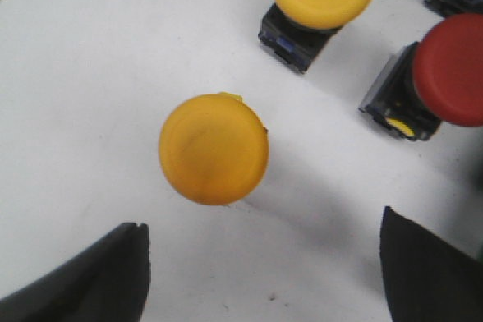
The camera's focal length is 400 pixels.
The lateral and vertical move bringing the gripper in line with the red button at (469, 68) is 0.07 m right and 0.05 m up.
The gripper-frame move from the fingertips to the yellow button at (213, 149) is 0.02 m left, 0.03 m up and 0.03 m forward.
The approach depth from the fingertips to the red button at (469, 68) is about 0.04 m.
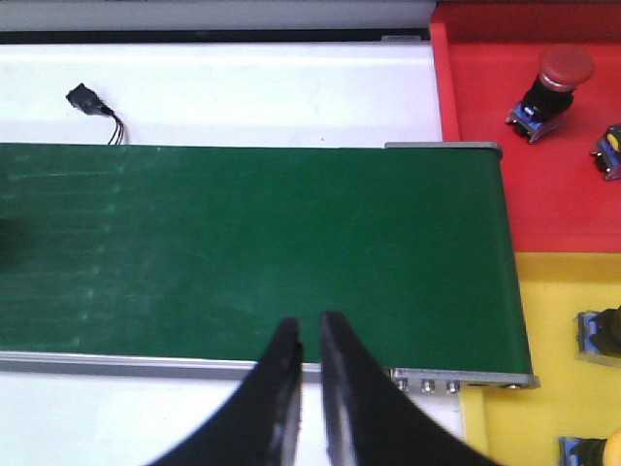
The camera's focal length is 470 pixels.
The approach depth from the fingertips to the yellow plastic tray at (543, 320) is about 0.18 m.
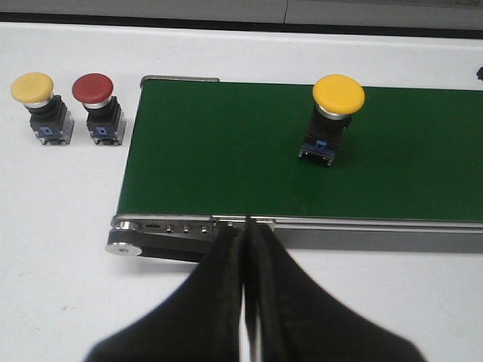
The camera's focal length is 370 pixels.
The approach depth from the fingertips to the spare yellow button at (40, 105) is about 0.27 m.
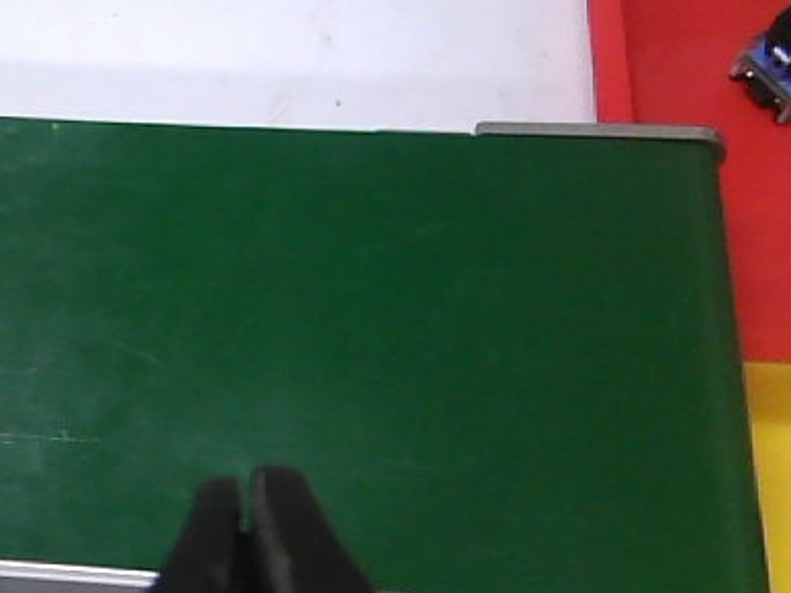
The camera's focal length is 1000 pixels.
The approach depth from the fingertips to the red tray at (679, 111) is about 0.30 m.
